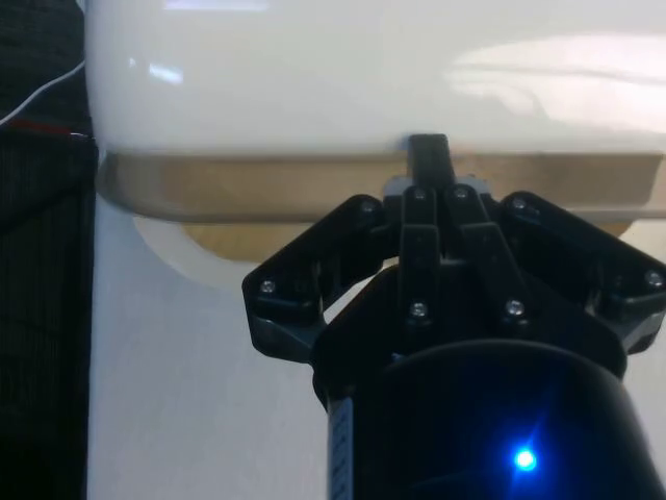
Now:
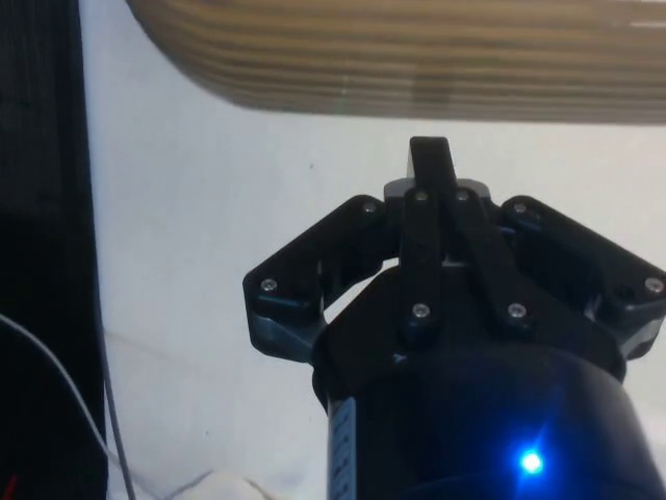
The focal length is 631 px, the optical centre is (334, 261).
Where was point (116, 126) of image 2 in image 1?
[116, 330]
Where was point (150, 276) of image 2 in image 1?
[135, 472]
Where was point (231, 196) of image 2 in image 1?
[214, 388]
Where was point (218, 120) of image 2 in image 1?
[204, 320]
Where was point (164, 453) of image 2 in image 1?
out of view
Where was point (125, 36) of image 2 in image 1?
[131, 256]
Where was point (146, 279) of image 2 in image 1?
[131, 476]
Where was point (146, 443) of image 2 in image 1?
out of view
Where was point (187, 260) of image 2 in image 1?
[172, 454]
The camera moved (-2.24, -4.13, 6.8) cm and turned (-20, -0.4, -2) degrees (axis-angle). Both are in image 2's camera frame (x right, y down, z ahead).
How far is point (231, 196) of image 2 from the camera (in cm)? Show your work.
Same point in image 1: (214, 388)
Lens distortion: small
Corrected for the turn = (214, 388) rotated by (20, 0.4, 2) degrees = (219, 161)
Parallax in y = 161 - 196 = -35 px
Pixels from centre = 161 - 261 = -100 px
Depth = (focal length × move down - pixels from centre × move ahead) / parallax = (631 × (-4.13) - (-100) × 6.8) / (-35) = (-2606.03 - (-680)) / (-35) = -1926.03 / (-35) = 55.0 cm
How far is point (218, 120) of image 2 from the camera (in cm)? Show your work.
Same point in image 1: (204, 320)
Lens distortion: small
Corrected for the turn = (204, 320) rotated by (20, 0.4, 2) degrees = (207, 91)
Parallax in y = 91 - 120 = -29 px
Pixels from centre = 91 - 261 = -170 px
Depth = (focal length × move down - pixels from centre × move ahead) / parallax = (631 × (-4.13) - (-170) × 6.8) / (-29) = (-2606.03 - (-1156)) / (-29) = -1450.03 / (-29) = 50.0 cm
